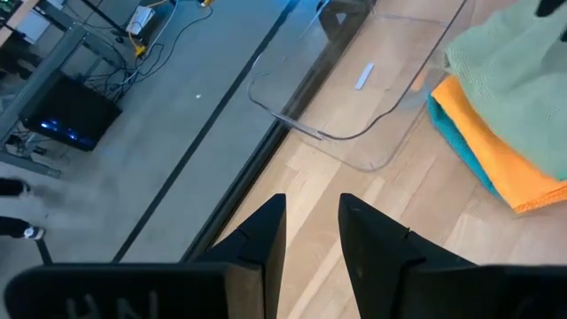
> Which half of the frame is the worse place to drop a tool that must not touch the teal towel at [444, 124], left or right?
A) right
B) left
A
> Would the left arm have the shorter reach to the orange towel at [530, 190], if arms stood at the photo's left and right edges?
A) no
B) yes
A
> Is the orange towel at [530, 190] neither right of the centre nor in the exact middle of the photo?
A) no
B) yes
A
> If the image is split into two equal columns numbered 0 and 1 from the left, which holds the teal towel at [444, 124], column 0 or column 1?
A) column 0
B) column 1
B
